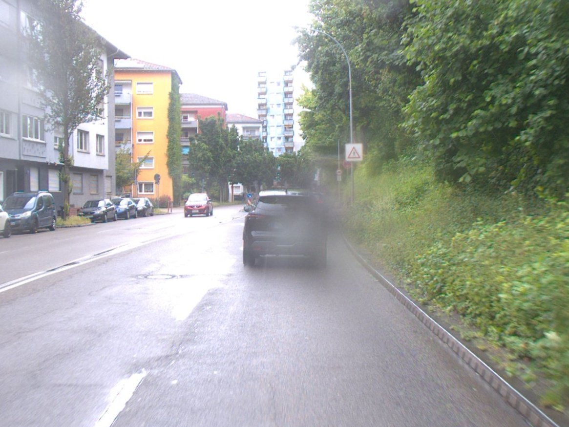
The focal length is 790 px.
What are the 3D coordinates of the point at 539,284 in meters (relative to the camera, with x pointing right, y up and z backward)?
(1.97, -0.52, -6.08)

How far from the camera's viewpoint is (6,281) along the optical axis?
45.2 feet

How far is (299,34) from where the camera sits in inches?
1629

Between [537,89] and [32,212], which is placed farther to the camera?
[32,212]

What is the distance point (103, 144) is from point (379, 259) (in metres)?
50.0

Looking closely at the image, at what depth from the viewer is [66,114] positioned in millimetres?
42889

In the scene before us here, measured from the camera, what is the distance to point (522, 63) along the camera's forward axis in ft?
36.1

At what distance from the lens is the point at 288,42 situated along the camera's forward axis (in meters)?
42.0

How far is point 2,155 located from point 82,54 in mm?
6786

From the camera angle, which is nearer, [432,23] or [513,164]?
[432,23]

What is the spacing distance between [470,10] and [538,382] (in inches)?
258

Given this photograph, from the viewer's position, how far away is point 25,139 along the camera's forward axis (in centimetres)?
4627

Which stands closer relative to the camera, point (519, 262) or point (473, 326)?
point (519, 262)

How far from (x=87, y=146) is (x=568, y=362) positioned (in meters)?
57.2

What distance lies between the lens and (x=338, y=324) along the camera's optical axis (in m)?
9.45

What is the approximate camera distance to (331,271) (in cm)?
1607

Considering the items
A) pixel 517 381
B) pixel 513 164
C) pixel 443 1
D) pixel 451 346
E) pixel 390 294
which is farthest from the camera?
pixel 513 164

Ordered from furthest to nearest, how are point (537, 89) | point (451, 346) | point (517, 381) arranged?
point (537, 89)
point (451, 346)
point (517, 381)

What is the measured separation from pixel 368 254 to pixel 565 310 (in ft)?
43.9

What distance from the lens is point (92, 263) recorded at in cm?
1721

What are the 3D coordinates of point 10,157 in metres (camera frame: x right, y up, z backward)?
(-15.30, 3.01, -44.09)

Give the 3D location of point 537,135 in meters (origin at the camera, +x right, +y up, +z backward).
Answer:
(3.34, 0.98, -10.35)

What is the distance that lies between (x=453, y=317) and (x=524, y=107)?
3.24m
